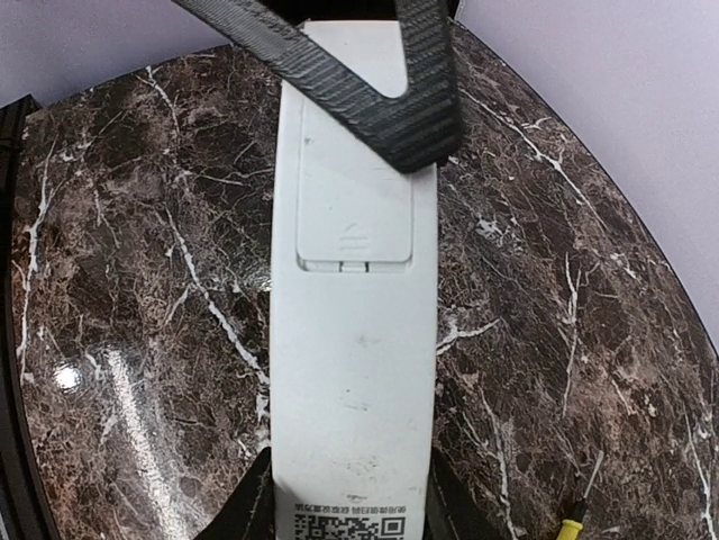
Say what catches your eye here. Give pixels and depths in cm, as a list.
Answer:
- battery cover (353, 214): 7.9 cm

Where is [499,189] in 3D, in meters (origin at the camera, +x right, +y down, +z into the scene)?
(0.162, -0.087, 0.387)

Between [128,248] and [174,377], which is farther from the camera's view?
[128,248]

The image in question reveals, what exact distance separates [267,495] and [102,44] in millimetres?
578

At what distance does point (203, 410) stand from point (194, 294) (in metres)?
0.09

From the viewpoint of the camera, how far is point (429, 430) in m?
0.08

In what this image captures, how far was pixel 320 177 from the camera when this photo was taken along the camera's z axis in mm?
80

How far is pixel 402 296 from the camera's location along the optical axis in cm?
7.8

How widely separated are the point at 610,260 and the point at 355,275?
0.41 m

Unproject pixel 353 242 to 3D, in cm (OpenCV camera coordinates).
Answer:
(0.1, -0.6, 7.9)

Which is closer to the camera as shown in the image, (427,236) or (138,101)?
(427,236)

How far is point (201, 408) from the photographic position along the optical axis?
0.847 ft

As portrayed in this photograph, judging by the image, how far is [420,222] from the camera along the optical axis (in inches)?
3.12

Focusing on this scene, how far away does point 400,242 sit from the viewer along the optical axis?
3.10 inches

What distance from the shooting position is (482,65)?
50.1 centimetres

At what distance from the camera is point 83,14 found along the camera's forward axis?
34.1cm

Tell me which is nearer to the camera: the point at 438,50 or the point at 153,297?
the point at 438,50

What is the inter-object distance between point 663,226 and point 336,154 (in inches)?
21.12
